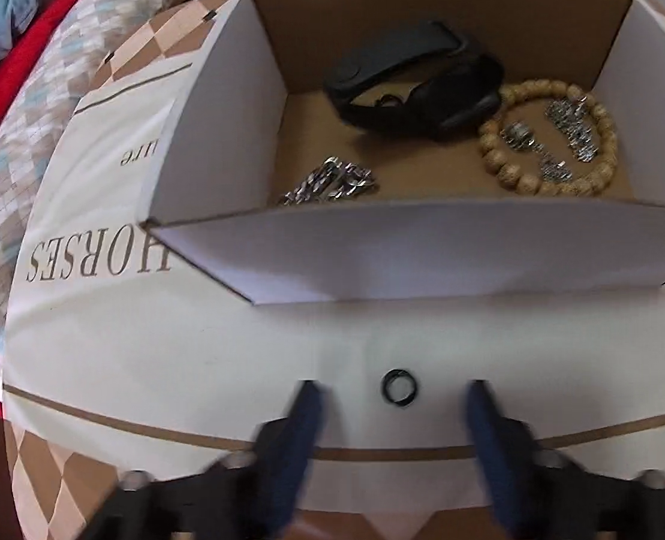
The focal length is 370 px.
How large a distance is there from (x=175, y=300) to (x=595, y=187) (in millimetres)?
191

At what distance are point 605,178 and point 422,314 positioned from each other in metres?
0.104

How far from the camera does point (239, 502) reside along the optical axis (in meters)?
0.065

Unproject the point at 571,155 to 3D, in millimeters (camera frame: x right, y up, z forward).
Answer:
(108, 56, 139)

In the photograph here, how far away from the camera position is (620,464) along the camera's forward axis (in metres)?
0.093

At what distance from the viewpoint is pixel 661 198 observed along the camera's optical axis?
0.106 m

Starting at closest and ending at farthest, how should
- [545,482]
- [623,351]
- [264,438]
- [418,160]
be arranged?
[545,482] → [264,438] → [623,351] → [418,160]

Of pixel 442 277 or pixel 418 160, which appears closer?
pixel 442 277

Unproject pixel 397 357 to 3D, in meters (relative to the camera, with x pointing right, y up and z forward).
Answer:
(0.023, -0.031, 0.128)

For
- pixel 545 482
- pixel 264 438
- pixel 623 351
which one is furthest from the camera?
pixel 623 351

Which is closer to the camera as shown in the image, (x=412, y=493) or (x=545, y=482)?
(x=545, y=482)

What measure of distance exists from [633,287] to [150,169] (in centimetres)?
17.5

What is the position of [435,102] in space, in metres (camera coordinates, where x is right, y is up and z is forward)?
(0.040, 0.069, 0.136)

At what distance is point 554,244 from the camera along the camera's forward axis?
3.18 inches

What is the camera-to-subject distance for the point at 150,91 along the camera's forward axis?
8.71 inches

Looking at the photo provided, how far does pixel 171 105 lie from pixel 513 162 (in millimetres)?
205

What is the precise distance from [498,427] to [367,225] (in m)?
0.062

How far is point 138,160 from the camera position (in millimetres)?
195

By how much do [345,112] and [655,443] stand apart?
182 millimetres

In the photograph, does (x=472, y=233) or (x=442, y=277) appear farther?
(x=442, y=277)

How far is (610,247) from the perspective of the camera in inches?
3.10

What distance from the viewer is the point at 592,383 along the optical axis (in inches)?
4.23

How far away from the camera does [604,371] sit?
0.108 meters
